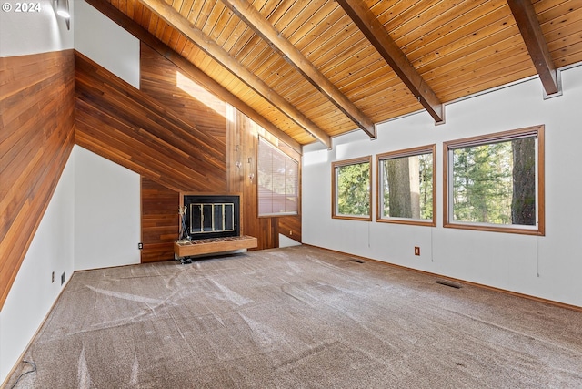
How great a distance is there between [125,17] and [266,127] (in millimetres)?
3083

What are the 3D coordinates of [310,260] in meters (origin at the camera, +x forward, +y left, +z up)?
(5.14, -0.36, -1.19)

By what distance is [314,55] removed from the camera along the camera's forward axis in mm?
3969

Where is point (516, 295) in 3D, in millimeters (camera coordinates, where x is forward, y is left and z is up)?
(3242, -2587, -1160)

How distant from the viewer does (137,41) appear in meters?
4.91

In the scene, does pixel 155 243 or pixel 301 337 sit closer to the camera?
pixel 301 337

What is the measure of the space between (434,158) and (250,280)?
317 centimetres

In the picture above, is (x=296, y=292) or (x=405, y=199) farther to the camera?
(x=405, y=199)

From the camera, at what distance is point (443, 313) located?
9.02ft

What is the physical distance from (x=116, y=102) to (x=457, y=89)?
16.9 ft

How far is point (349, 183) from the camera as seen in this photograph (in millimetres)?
5754

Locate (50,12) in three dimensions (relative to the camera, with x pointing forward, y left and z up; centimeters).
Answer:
(296, 253, 191)

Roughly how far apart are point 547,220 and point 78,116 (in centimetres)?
640

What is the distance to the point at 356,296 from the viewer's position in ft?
10.6

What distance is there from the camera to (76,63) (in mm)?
4375

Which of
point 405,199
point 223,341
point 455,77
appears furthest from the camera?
point 405,199

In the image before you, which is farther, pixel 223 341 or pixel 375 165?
pixel 375 165

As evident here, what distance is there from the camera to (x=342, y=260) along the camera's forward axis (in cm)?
512

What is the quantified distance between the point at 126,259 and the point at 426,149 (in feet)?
16.9

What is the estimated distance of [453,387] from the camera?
169 centimetres

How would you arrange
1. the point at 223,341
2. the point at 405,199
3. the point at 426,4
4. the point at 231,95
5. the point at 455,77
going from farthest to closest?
the point at 231,95 > the point at 405,199 > the point at 455,77 > the point at 426,4 > the point at 223,341

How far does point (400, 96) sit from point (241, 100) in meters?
3.18

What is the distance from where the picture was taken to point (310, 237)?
259 inches
